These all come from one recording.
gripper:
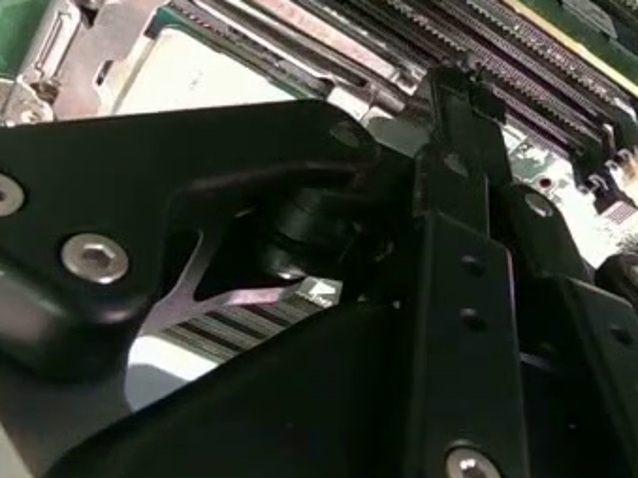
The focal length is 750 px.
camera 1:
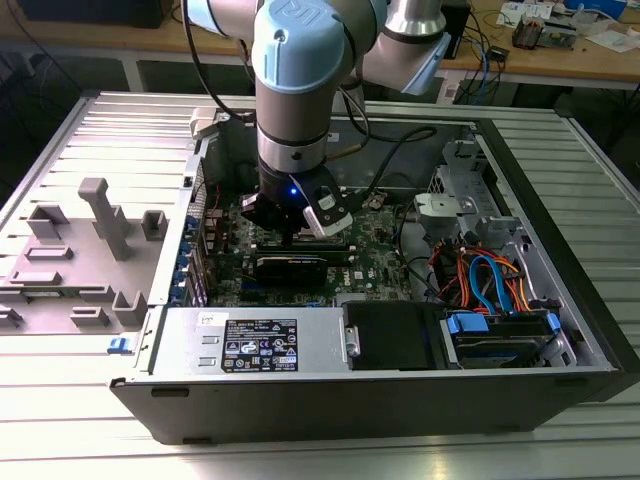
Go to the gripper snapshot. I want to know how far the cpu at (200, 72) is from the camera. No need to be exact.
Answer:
17 centimetres
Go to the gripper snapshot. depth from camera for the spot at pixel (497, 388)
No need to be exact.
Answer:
8 centimetres
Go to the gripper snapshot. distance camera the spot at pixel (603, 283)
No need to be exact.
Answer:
12 centimetres
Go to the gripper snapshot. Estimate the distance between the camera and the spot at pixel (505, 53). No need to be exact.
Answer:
16 centimetres
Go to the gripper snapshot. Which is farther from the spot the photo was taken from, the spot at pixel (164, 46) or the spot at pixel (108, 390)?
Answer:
The spot at pixel (164, 46)
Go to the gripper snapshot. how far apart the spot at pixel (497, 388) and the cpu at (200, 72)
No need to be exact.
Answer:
11 centimetres
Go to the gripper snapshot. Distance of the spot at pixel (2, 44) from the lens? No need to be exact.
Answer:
18 centimetres
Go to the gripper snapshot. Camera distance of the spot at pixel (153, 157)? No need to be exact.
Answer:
9 centimetres
